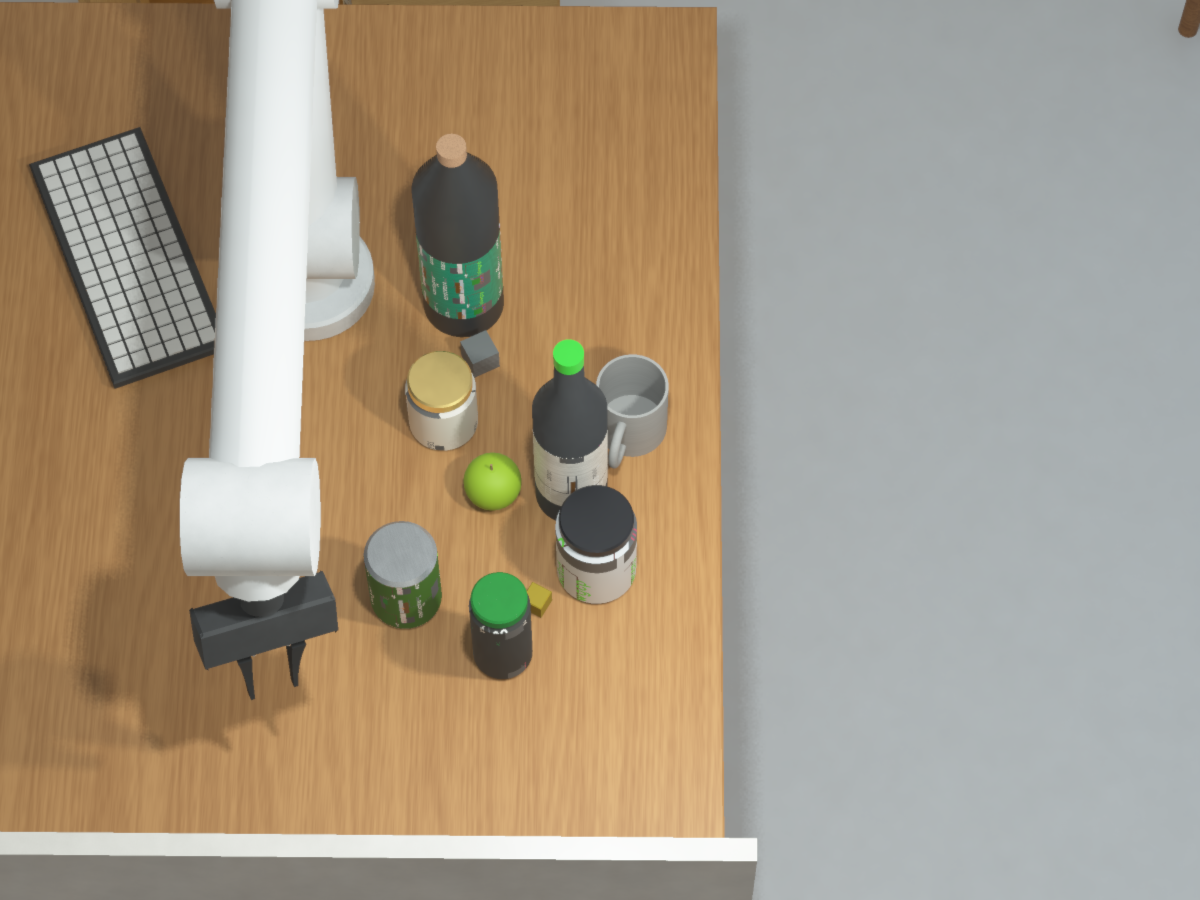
the mug at 634,406 depth estimate (feet)	10.8
the block at 539,599 depth estimate (feet)	10.4
the point at 308,184 camera distance (feet)	9.6
the point at 265,390 camera depth (feet)	9.3
the keyboard at 127,256 observed depth (feet)	11.1
closest to lens, the point at 962,655 or the jar at 596,544	jar at 596,544
closer to camera (the point at 1150,594 vs the point at 499,259)	point at 499,259
estimated depth of the point at 123,430 (feet)	10.8
